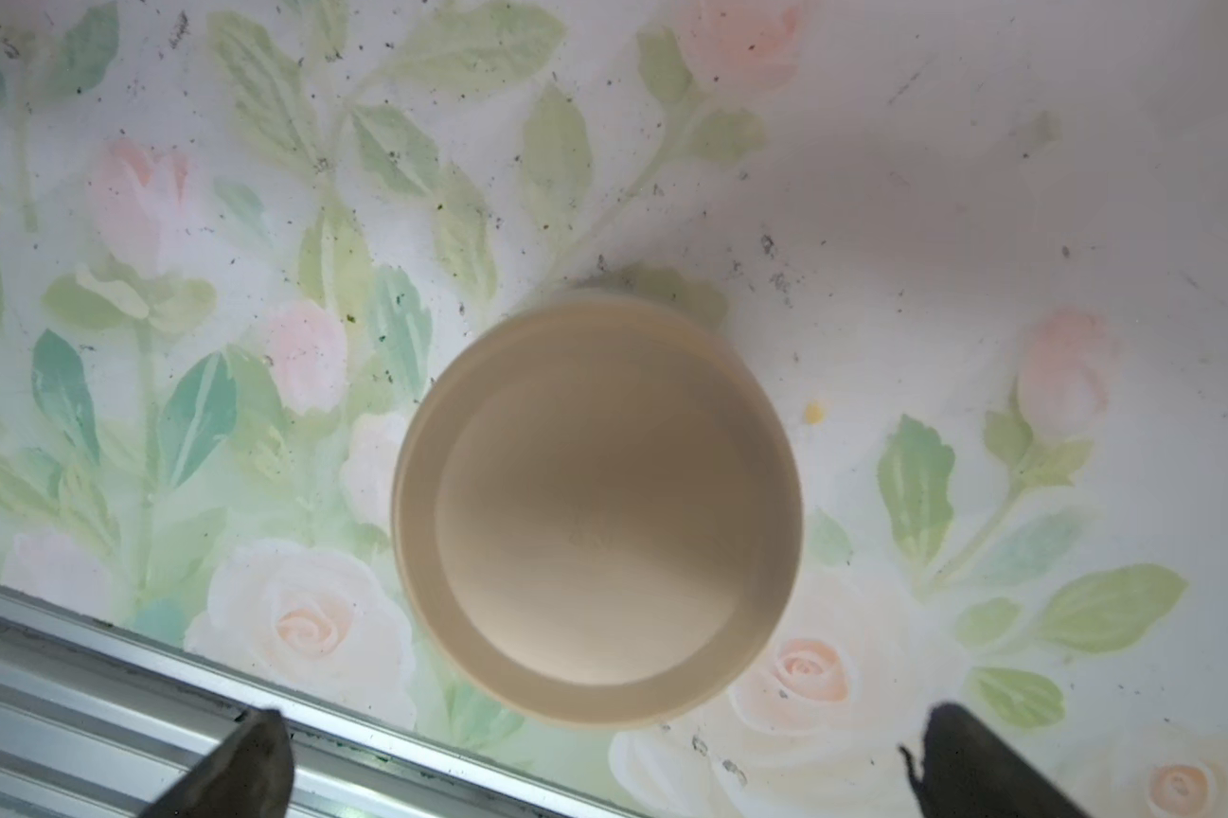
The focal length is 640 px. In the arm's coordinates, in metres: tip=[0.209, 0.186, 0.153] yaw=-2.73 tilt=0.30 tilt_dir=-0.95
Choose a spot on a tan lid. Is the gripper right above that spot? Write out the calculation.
Tan lid: at (599, 516)
Going straight down, the gripper lands at: (621, 600)
Error right in the image ≈ -0.004 m
Error up in the image ≈ 0.017 m
Image right, in the arm's axes = (cos(yaw), sin(yaw)) = (cos(-2.73), sin(-2.73)) = (-0.916, -0.400)
Image up, in the arm's axes = (-sin(yaw), cos(yaw)) = (0.400, -0.916)
Move = error right × image right + error up × image up = -0.004 × (-0.916, -0.400) + 0.017 × (0.400, -0.916) = (0.010, -0.014) m
Target = tip + move = (0.209, 0.186) + (0.010, -0.014) = (0.219, 0.172) m
Length of the move = √(0.010² + (-0.014)²) = 0.017 m
Lined up (within 0.02 m)? 0.017 < 0.02, so yes
